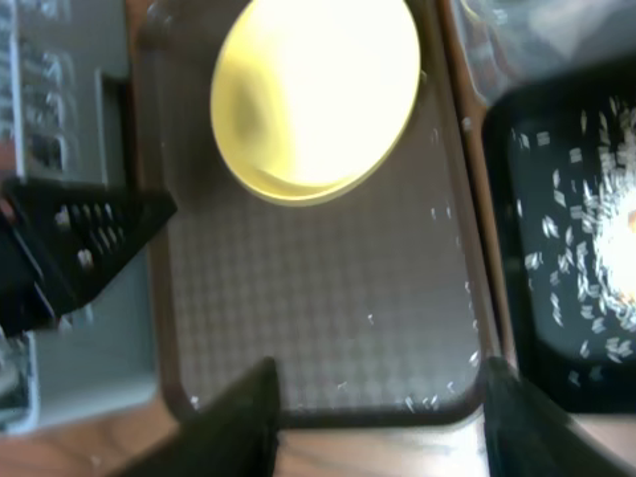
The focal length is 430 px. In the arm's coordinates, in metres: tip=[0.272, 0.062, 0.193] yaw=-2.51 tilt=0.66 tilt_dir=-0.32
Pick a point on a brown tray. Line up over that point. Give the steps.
Brown tray: pixel (334, 286)
Spot straight below the gripper: (501, 319)
Gap right in the picture ≈ -0.124 m
Gap up in the picture ≈ 0.017 m
Picture right, in the arm's axes = (cos(yaw), sin(yaw)) = (cos(-2.51), sin(-2.51)) = (-0.807, -0.590)
Picture up, in the arm's axes = (-sin(yaw), cos(yaw)) = (0.590, -0.807)
Move = gap right × picture right + gap up × picture up = -0.124 × (-0.807, -0.590) + 0.017 × (0.590, -0.807) = (0.110, 0.059) m
New position = tip + move = (0.272, 0.062) + (0.110, 0.059) = (0.382, 0.121) m
Distance to move = √(0.110² + 0.059²) = 0.125 m
Lined up already (within 0.02 m)? 0.125 ≥ 0.02, so no
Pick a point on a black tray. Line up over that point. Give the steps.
Black tray: pixel (541, 107)
Spot straight below the gripper: (501, 319)
Gap right in the picture ≈ 0.028 m
Gap up in the picture ≈ 0.130 m
Picture right, in the arm's axes = (cos(yaw), sin(yaw)) = (cos(-2.51), sin(-2.51)) = (-0.807, -0.590)
Picture up, in the arm's axes = (-sin(yaw), cos(yaw)) = (0.590, -0.807)
Move = gap right × picture right + gap up × picture up = 0.028 × (-0.807, -0.590) + 0.130 × (0.590, -0.807) = (0.054, -0.121) m
New position = tip + move = (0.272, 0.062) + (0.054, -0.121) = (0.326, -0.059) m
Distance to move = √(0.054² + (-0.121)²) = 0.133 m
Lined up already (within 0.02 m)? 0.133 ≥ 0.02, so no
